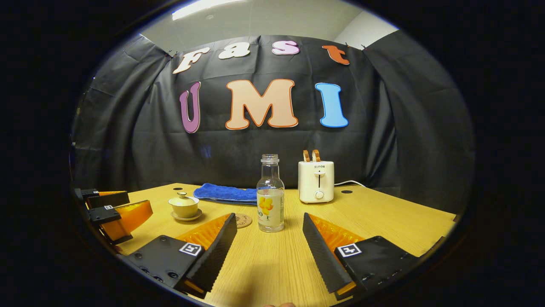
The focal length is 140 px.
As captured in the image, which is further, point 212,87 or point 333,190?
point 212,87

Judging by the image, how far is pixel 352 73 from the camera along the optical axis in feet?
2.07

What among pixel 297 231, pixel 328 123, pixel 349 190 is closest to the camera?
pixel 297 231

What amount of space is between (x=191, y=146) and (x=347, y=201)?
2.791ft

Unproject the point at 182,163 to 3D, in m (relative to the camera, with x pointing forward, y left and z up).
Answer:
(0.712, 0.571, -0.044)

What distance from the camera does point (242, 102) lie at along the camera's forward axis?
2.110 feet

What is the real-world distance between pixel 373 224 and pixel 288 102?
0.68m

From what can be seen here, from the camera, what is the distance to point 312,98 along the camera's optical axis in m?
0.65

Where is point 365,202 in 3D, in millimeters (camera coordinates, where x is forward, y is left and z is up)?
(398, -343, -195)

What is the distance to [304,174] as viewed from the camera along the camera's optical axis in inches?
18.48

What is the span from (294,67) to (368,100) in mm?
506

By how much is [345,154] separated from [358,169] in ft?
0.43

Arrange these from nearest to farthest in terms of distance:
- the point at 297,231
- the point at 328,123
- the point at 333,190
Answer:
the point at 297,231, the point at 333,190, the point at 328,123

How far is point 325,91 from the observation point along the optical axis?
64.3cm

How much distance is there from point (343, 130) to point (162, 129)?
1169 mm

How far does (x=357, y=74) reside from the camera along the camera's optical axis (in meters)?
0.63

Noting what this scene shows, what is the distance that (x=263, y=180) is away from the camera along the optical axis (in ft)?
0.93

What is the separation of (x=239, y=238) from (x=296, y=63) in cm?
96.8

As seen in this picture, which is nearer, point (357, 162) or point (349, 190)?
point (349, 190)

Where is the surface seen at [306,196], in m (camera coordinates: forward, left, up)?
(0.464, -0.118, -0.164)

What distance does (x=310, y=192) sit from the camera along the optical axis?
1.493 feet

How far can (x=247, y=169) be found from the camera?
2.292 ft

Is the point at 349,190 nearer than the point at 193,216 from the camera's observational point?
No
